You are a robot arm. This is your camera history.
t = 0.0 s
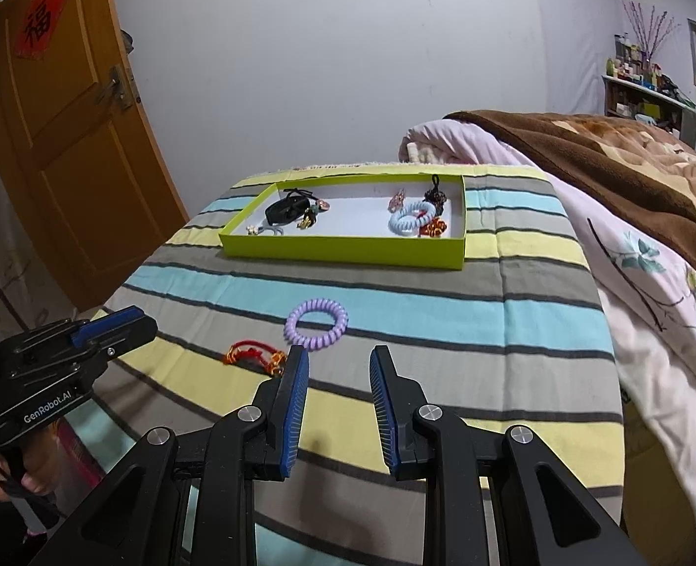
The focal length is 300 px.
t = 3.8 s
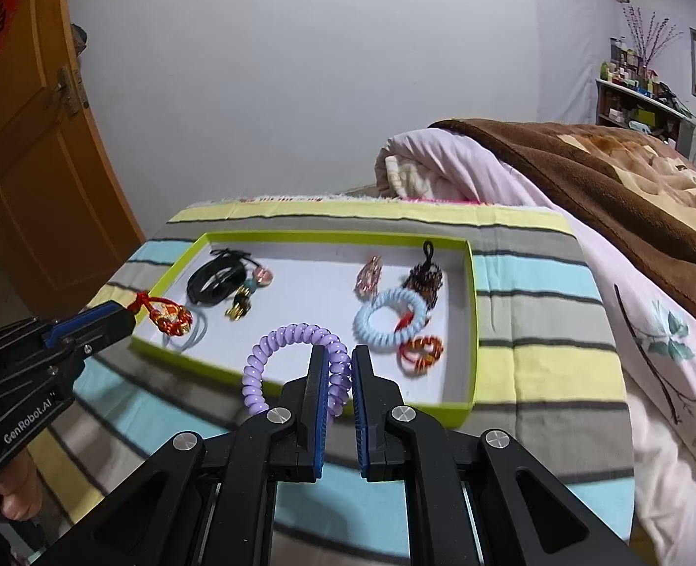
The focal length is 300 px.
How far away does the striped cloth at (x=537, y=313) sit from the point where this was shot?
207mm.
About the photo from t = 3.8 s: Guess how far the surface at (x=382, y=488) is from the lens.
142mm.
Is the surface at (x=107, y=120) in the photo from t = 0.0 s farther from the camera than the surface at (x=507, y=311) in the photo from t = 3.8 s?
Yes.
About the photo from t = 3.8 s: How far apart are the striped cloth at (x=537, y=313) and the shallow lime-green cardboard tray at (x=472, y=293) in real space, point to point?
65mm.
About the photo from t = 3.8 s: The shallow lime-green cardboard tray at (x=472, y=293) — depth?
202mm.
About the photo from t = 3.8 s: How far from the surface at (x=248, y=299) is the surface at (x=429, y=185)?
425mm.
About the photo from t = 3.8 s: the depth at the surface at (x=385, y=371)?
198mm.
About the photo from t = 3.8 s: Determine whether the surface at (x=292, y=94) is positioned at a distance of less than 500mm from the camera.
No.
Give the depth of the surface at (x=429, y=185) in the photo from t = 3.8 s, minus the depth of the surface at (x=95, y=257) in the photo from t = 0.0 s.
-543mm.
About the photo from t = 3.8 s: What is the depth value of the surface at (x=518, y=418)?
154mm.
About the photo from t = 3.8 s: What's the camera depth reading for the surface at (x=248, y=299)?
255mm.
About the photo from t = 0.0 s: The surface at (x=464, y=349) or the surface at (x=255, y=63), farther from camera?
The surface at (x=255, y=63).
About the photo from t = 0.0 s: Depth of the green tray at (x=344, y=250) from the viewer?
292mm.
